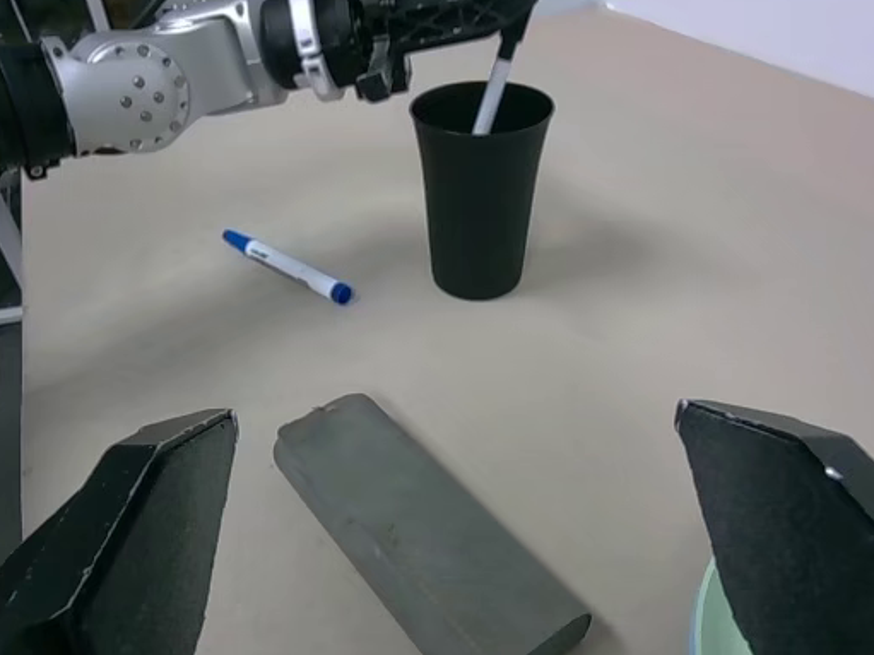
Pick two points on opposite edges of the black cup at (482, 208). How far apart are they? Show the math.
Actual size: about 12.1 cm
Opposite edges: (482, 82), (482, 298)
Size in the image = 298 - 82 = 216 px
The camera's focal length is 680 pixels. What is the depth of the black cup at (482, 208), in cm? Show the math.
Distance = focal length * actual size / size in the image = 680 * 12.1 / 216 = 38.1 cm
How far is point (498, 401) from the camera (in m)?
0.341
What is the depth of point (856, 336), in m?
0.361
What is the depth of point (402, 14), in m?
0.316
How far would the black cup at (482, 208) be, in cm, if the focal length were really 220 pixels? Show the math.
Distance = focal length * actual size / size in the image = 220 * 12.1 / 216 = 12.3 cm
